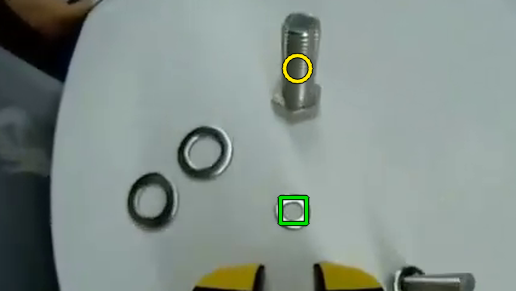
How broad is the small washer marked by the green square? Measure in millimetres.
around 20 mm
